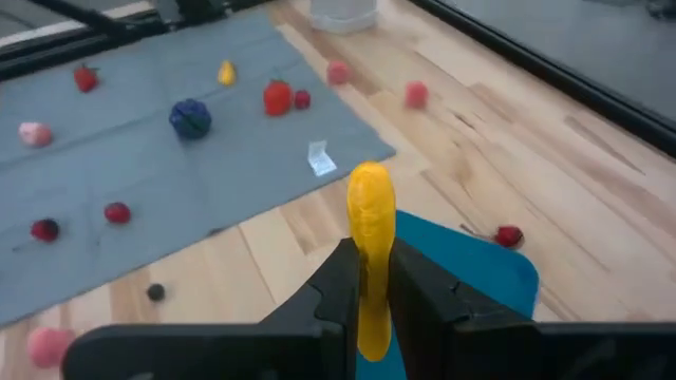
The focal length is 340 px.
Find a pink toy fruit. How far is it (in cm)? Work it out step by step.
Pixel: (416, 89)
Opposite edges: (417, 81), (417, 108)
Span in pixels = 108 - 81 = 27 px
Real span: about 3.4 cm
Depth = focal length * real span / span in pixels = 340 * 3.4 / 27 = 42.8 cm
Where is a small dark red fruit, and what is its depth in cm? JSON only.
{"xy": [45, 227], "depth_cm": 35.1}
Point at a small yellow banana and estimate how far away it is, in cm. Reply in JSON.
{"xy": [372, 205], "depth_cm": 9.9}
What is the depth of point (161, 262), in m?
0.337
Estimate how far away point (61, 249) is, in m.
0.352
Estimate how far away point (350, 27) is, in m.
0.576
